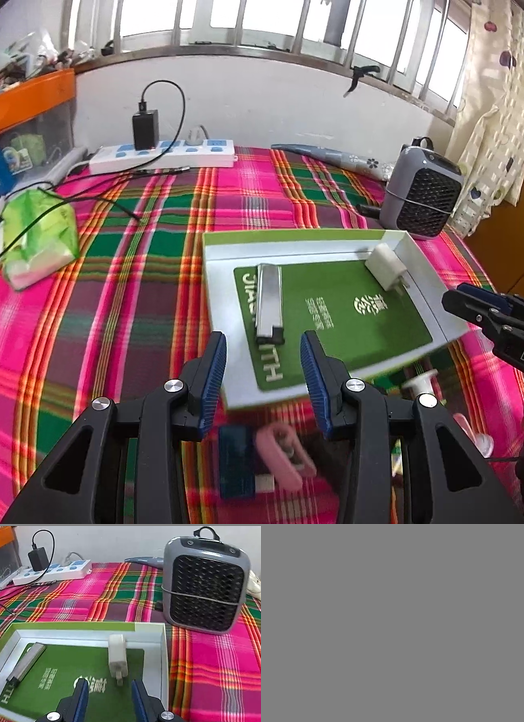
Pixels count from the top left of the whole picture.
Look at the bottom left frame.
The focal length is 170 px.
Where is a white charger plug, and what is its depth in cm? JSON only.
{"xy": [117, 658], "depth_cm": 17.7}
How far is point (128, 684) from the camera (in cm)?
19.0
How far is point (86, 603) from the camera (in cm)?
30.8
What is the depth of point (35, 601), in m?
0.364
